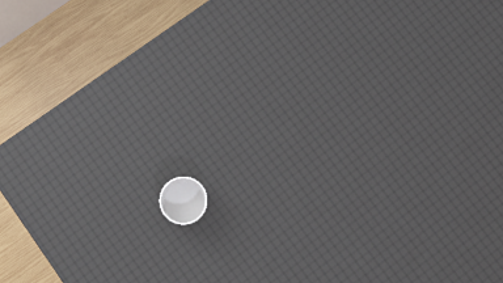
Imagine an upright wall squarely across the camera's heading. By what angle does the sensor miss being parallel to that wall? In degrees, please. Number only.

81

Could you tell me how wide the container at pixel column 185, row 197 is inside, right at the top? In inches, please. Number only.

1.9

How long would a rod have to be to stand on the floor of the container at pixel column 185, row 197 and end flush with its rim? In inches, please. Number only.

1.2

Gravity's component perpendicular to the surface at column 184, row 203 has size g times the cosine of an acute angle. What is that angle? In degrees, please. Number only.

0

